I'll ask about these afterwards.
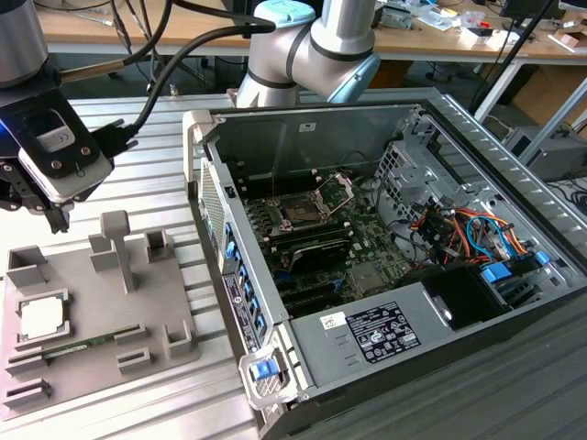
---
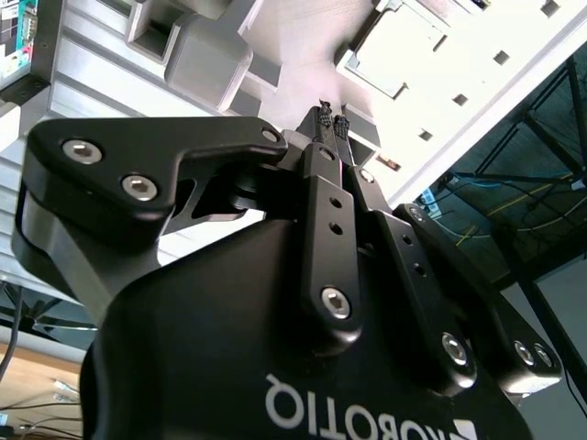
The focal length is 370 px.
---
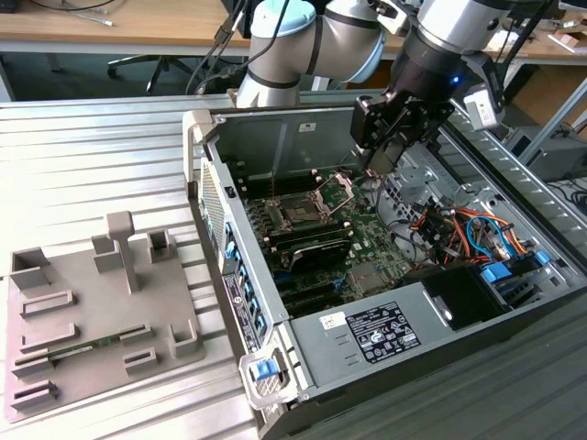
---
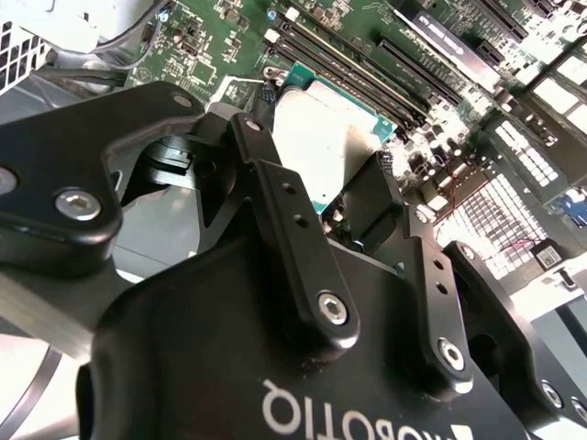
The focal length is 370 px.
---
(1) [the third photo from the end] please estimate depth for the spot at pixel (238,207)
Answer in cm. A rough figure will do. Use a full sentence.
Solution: The spot at pixel (238,207) lies at roughly 12 cm from the camera.
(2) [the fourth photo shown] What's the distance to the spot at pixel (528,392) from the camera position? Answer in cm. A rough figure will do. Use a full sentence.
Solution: The spot at pixel (528,392) has a depth from the camera of 9 cm.
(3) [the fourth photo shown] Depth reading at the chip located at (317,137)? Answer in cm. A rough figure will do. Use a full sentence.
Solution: The chip located at (317,137) is at a depth of 14 cm.
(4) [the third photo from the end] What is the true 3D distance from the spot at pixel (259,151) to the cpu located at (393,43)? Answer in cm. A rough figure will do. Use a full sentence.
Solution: The direct distance between the spot at pixel (259,151) and the cpu located at (393,43) works out to 19 cm.
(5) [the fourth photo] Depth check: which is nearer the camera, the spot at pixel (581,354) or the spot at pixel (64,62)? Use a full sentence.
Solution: The spot at pixel (581,354) and the spot at pixel (64,62) differ in depth, and the closer of them is the spot at pixel (64,62).
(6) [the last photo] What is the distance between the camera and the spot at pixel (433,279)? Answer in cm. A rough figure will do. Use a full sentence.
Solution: Judging by eye, the spot at pixel (433,279) is 10 cm from the camera.
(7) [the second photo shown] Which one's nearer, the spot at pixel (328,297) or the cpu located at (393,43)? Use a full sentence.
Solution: Between the cpu located at (393,43) and the spot at pixel (328,297), the nearer to the camera turns out to be the spot at pixel (328,297).
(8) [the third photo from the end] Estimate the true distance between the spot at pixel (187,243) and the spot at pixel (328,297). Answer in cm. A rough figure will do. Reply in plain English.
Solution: Straight-line distance, the spot at pixel (187,243) to the spot at pixel (328,297): 37 cm.
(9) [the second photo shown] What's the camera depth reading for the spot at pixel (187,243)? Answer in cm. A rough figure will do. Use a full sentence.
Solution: Relative to the camera, the spot at pixel (187,243) sits at a depth of 42 cm.
